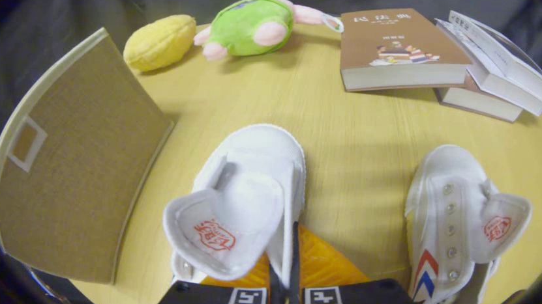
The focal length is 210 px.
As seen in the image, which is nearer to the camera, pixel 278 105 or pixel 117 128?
pixel 117 128

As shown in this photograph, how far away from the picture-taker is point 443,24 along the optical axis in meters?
0.234

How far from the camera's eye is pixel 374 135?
213mm

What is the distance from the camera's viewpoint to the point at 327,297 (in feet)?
0.204

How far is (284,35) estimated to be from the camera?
0.809ft

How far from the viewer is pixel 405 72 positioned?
0.199 metres

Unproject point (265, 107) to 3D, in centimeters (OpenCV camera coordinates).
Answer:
(-0.8, -6.3, 26.1)

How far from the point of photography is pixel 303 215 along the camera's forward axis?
0.178 m

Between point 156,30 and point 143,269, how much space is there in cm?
46.2

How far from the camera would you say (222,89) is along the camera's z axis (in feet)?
0.974

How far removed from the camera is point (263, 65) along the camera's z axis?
0.317 meters

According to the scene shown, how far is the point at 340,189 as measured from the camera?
18.7 cm

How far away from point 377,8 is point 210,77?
1.910 ft

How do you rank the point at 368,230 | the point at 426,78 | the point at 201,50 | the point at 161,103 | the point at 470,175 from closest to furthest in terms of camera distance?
the point at 470,175
the point at 368,230
the point at 426,78
the point at 161,103
the point at 201,50

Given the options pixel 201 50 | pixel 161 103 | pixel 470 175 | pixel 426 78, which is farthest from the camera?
pixel 201 50

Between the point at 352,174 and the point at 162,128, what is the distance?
0.230m

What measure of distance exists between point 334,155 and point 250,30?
223 mm

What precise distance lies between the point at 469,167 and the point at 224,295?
7.47 inches

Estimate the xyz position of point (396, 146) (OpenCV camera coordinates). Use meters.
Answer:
(0.133, -0.006, 0.199)

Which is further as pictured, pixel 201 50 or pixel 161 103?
pixel 201 50

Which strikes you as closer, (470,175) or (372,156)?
(470,175)

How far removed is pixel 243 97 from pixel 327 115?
115 millimetres

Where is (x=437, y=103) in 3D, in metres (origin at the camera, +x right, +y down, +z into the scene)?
(0.227, -0.078, 0.222)
